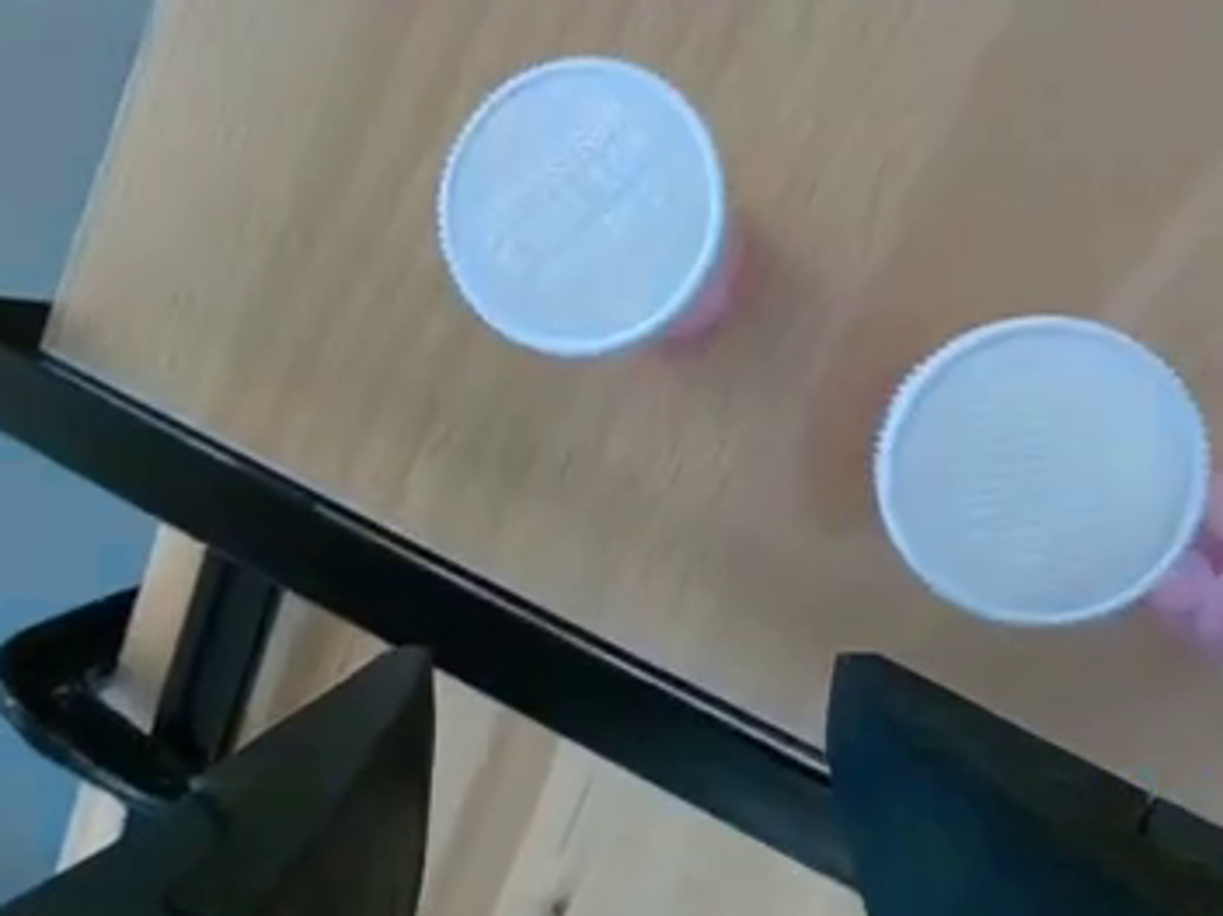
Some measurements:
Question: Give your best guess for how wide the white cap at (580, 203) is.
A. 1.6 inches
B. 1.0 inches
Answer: B

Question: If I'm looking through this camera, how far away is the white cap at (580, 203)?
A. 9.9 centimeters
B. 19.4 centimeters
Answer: A

